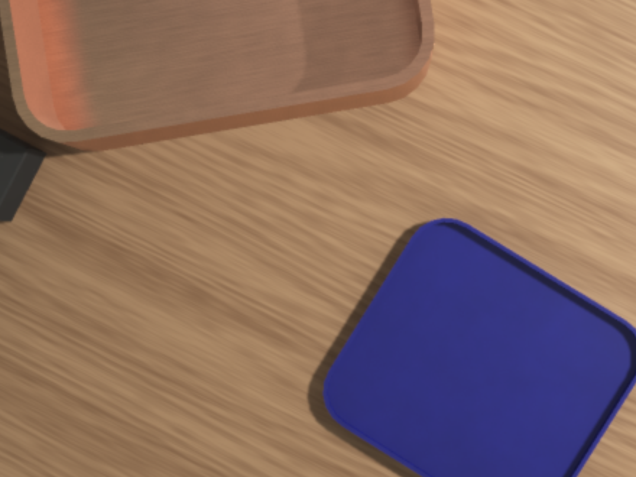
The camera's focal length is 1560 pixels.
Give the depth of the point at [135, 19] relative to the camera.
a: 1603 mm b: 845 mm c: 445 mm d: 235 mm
b: 845 mm
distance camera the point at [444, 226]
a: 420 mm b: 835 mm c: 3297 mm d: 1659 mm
b: 835 mm
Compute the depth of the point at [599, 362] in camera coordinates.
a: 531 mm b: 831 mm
b: 831 mm
